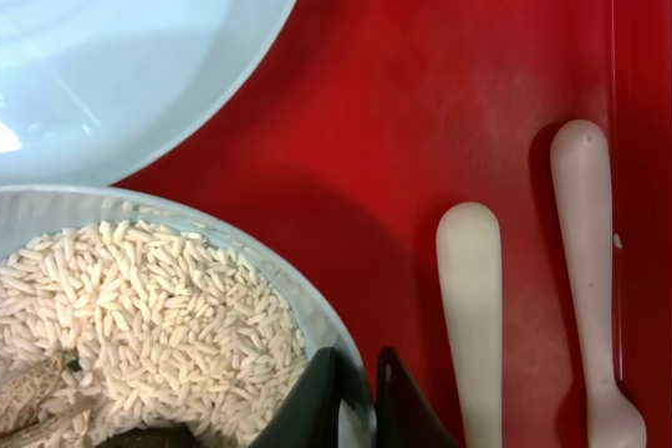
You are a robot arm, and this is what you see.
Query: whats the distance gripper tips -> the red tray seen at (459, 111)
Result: About 0.085 m.
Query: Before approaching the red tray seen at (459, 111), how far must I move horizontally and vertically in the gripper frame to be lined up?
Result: In the end effector's frame, pointing the fingers straight at the red tray seen at (459, 111) calls for a shift of 0.033 m right and 0.048 m up.
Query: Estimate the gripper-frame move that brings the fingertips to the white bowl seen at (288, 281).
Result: 0.020 m left, 0.006 m up and 0.028 m forward, relative to the hand.
